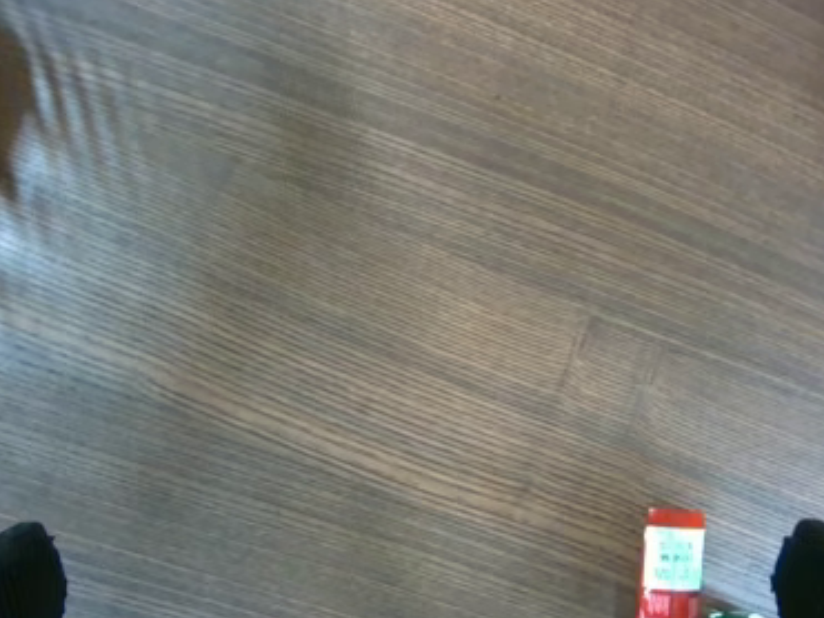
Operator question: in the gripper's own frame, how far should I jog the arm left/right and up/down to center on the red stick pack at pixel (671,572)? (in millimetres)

105 mm right, 162 mm down

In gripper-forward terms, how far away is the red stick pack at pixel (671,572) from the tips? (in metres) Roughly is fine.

0.15 m

